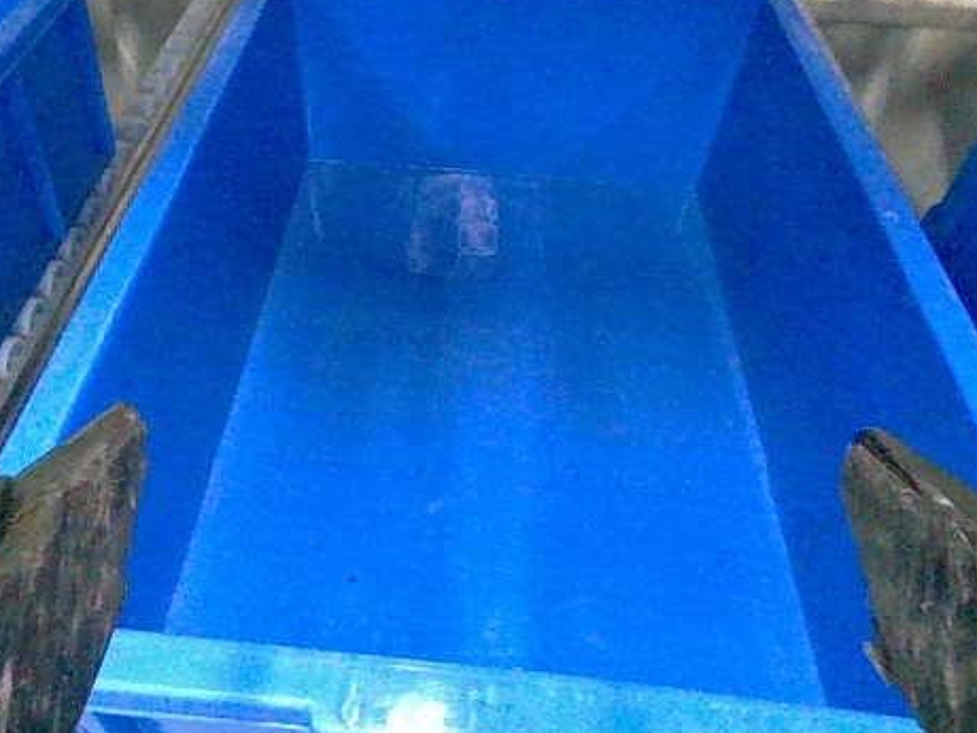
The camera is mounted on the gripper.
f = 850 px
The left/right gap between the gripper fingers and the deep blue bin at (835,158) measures 219 mm to the right.
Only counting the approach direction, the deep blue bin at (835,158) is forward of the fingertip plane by 336 mm.
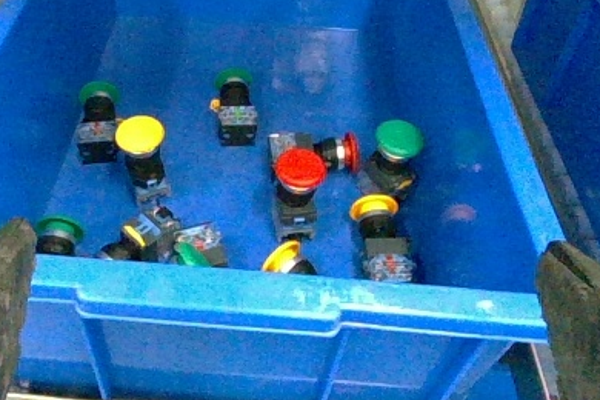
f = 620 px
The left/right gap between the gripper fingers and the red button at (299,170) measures 48 mm to the right.
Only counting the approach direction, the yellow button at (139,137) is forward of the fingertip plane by 358 mm.
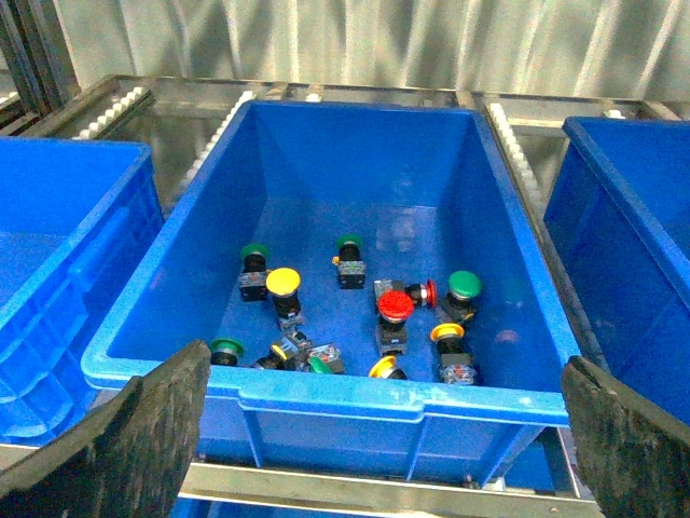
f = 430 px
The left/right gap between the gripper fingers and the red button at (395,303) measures 49 mm to the right.
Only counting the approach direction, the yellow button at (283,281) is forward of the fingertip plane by 359 mm.
